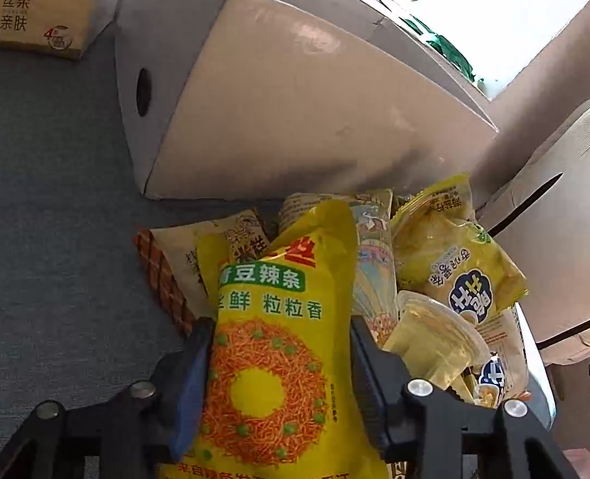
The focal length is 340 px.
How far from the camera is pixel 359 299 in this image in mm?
131

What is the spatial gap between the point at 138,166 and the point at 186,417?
0.13 meters

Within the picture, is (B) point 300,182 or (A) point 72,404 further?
(B) point 300,182

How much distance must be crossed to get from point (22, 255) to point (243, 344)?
10.9cm

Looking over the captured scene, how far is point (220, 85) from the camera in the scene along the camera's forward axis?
4.70 inches

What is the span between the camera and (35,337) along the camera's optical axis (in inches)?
3.95

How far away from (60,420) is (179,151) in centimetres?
12.1

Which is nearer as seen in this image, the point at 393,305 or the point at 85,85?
the point at 393,305

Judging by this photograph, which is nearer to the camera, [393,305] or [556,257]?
[393,305]

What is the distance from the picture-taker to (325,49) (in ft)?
0.40

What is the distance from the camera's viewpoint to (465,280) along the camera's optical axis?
20.0 cm

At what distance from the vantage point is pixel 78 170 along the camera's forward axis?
0.15m

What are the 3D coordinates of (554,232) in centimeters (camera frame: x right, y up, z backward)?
(65.1, 1.7, -65.4)

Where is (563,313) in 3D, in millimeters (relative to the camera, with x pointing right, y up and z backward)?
(721, -196, -667)

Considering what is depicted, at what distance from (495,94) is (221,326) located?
2.723ft

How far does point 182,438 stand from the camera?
6.7 cm

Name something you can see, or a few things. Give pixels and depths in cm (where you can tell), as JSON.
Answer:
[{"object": "tissue pack", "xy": [38, 4]}, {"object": "yellow spicy-strip bag", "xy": [277, 384], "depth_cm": 9.5}, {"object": "white box", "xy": [288, 80], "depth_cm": 13.1}]

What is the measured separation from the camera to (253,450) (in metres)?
0.08
